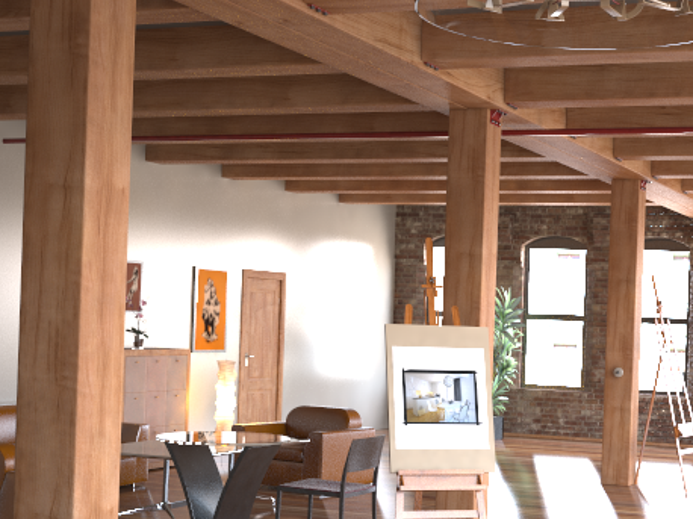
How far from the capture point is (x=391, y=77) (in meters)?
8.35

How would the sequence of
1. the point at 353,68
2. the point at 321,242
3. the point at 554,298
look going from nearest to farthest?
the point at 353,68 → the point at 321,242 → the point at 554,298

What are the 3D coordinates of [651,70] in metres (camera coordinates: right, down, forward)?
(2.03, -1.26, 8.82)

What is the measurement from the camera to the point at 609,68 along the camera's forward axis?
8949 millimetres

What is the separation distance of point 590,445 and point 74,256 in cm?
1317

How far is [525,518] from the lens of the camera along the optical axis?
1081 centimetres

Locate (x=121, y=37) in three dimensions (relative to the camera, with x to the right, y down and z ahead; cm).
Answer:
(-89, -89, 554)

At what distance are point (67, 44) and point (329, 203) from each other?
12.4 metres

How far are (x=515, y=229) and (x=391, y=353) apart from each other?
34.9 ft

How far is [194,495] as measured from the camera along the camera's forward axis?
24.0 ft

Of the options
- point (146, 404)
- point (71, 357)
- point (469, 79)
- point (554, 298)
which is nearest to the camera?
point (71, 357)

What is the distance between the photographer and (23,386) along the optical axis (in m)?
5.42

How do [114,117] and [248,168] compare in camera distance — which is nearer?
[114,117]

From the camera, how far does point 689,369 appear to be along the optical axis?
1775 cm

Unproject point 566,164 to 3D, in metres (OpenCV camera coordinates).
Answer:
(2.03, -0.88, 12.29)

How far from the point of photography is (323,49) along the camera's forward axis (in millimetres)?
7574

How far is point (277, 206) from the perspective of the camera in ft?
54.4

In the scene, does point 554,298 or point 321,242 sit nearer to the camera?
point 321,242

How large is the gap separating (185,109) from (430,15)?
7.31 meters

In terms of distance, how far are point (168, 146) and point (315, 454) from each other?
383 centimetres

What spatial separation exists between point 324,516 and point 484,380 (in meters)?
2.67

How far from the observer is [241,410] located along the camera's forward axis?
51.9 feet

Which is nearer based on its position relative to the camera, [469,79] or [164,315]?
[469,79]
